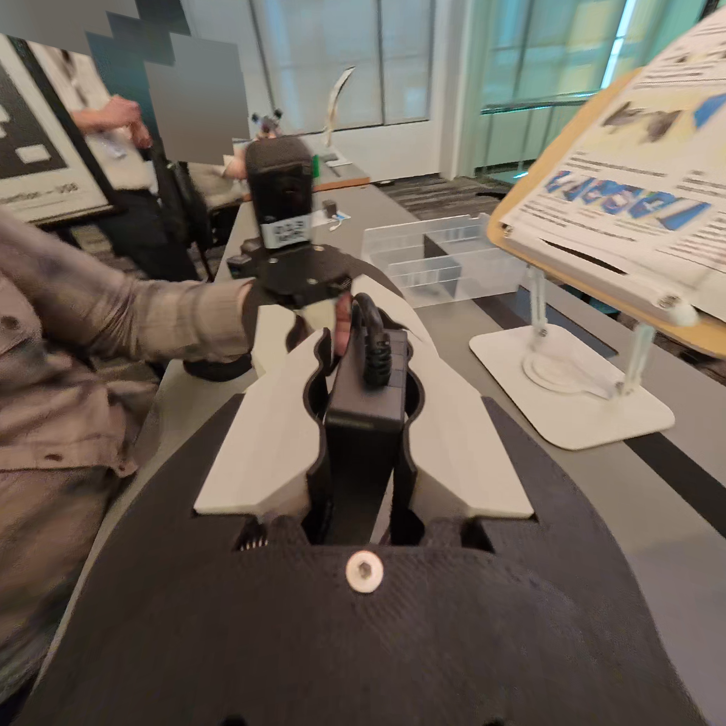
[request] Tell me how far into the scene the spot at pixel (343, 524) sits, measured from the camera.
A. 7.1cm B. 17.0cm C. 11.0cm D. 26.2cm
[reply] C
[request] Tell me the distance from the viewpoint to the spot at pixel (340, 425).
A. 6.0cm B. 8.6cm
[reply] B
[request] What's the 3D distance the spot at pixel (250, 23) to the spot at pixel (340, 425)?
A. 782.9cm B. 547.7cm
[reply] B
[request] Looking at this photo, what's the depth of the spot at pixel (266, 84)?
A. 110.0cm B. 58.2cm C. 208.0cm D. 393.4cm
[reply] D
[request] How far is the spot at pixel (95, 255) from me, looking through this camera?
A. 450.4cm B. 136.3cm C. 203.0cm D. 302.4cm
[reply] D
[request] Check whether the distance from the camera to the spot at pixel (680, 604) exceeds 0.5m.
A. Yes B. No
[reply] B
